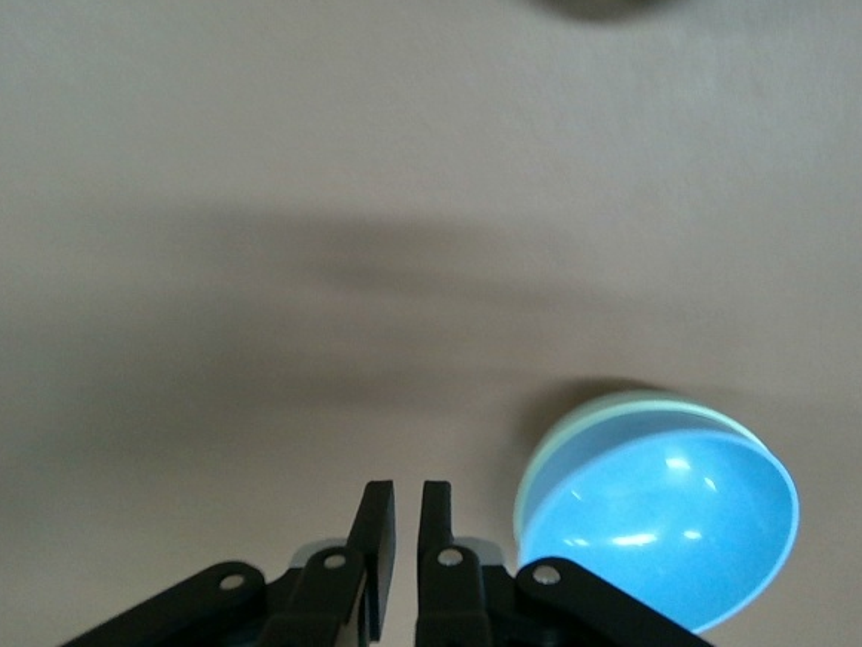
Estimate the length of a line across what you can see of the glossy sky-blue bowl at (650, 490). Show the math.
Actual size ≈ 12.5 cm
Edge pixels: (534, 455), (789, 553)
Apparent size = √((789 − 534)² + (553 − 455)²) = 273 px
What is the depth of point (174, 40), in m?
0.296
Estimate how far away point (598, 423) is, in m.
0.277
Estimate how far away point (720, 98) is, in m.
0.282
